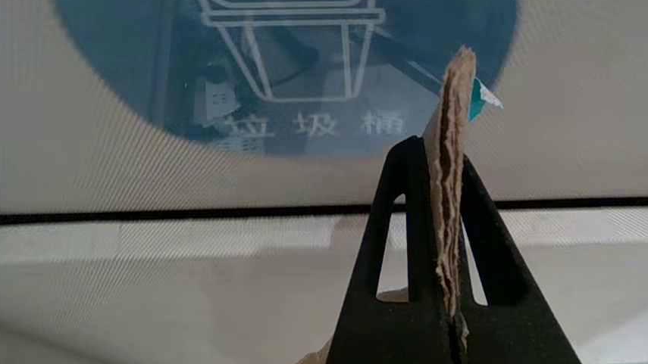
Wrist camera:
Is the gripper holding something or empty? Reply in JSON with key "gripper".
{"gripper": "holding something"}
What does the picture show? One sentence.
A black gripper holds a piece of brown cardboard in front of a pale surface with a round blue sign showing a bin and the Chinese words for trash can.
For this image, determine the depth of the round blue bin sticker near (x=140, y=26). Use centimeters. Return JSON.
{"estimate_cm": 12.1}
the depth at point (x=609, y=82)? Use centimeters. Return JSON.
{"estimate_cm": 14.3}
How far into the scene is point (x=170, y=362), counting from the camera? Use centimeters. Return JSON.
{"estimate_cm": 44.6}
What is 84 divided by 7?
84 divided by 7 is 12.
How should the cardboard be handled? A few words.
Grip gently, avoid crushing it.
Tell me the distance from the viewpoint to point (x=521, y=82). Use centimeters. Return JSON.
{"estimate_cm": 14.3}
